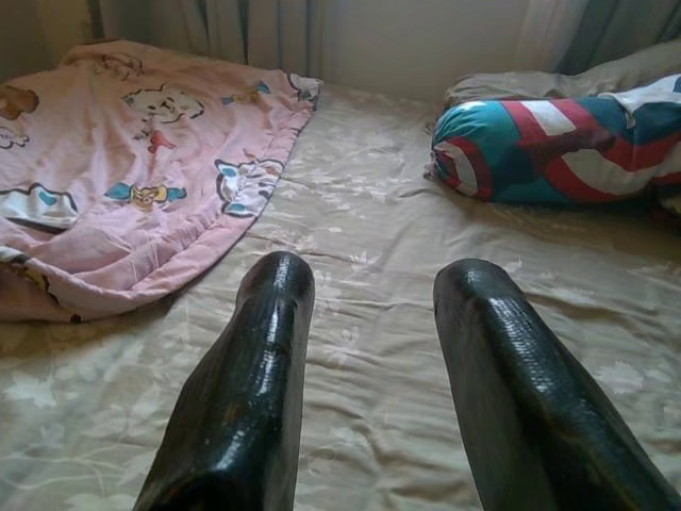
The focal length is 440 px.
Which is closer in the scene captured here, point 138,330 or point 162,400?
point 162,400

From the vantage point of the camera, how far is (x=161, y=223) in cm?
62.2

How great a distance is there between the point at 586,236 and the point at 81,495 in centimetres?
84.9

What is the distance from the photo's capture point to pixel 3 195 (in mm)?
608

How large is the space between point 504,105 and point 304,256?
50.0 centimetres

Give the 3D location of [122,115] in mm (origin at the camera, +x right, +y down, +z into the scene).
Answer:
(-447, -295, 878)

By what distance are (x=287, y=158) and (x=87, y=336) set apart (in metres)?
0.529

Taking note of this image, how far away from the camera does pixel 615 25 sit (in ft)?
3.508

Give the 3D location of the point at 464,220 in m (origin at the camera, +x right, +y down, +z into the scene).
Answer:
(0.234, -0.067, 0.786)

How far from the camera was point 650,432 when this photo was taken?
1.572ft

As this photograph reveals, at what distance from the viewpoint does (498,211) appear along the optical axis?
823 millimetres

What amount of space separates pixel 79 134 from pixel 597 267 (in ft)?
3.183

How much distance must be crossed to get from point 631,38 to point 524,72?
32.0 cm

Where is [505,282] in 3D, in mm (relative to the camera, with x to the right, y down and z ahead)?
(33, 5, 83)

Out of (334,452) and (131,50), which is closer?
(334,452)

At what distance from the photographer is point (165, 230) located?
1.996 ft

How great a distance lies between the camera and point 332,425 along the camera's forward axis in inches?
17.14

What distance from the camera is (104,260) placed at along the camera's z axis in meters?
0.531

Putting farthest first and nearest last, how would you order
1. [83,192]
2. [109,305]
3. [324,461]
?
1. [83,192]
2. [109,305]
3. [324,461]

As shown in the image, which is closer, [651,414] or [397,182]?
[651,414]

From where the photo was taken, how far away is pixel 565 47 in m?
1.063

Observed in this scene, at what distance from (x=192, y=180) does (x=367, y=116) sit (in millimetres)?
574

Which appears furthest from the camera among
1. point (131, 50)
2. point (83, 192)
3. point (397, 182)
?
point (131, 50)
